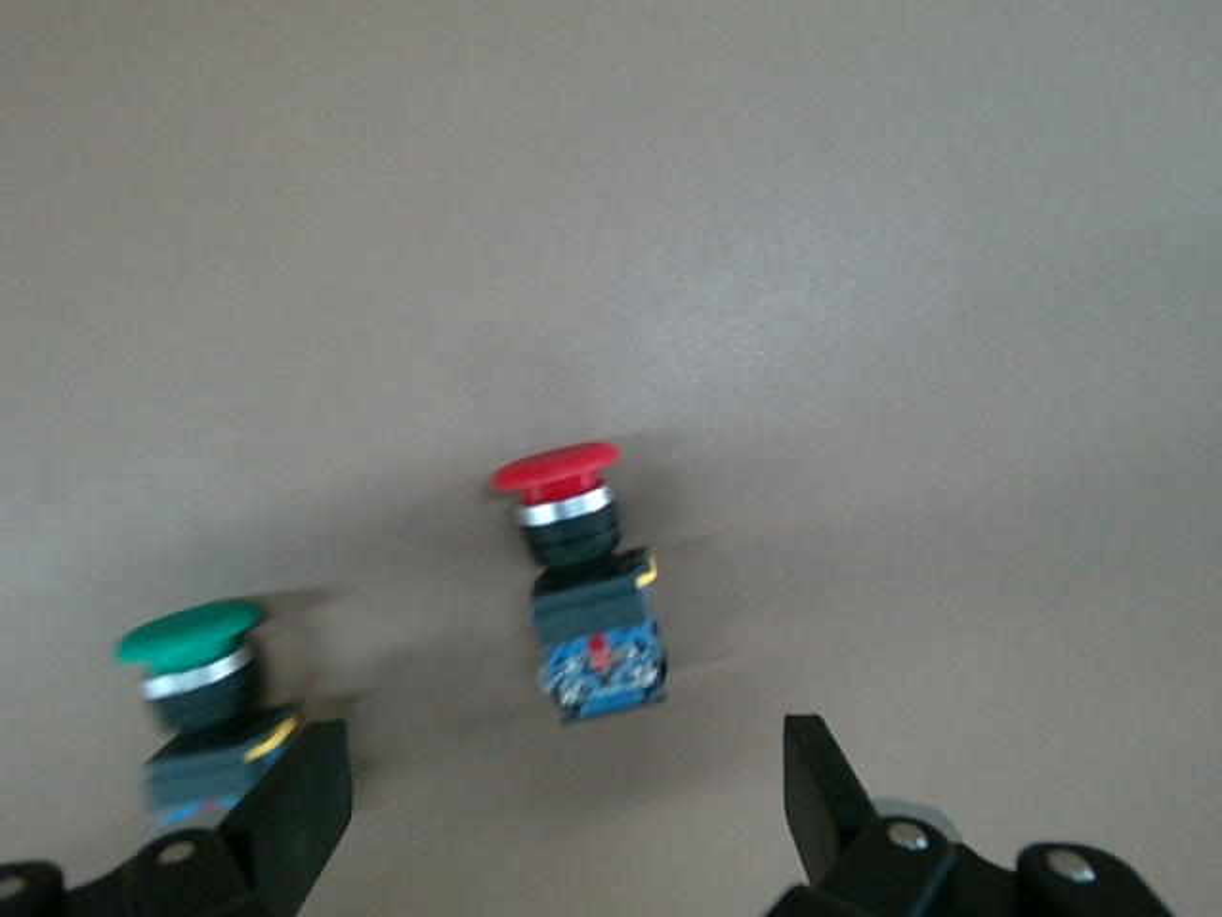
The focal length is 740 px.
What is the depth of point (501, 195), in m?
0.237
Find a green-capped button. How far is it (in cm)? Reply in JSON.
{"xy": [193, 639], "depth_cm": 22.2}
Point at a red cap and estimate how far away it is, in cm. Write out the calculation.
Pixel: (554, 476)
Endpoints: (498, 490), (614, 460)
Apparent span = √((614 − 498)² + (490 − 460)²) = 120 px
Real span ≈ 3.6 cm
Depth = focal length × real span / apparent span = 740 × 3.6 / 120 = 22.2 cm
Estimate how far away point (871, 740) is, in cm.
25.0
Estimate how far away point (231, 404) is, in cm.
24.2
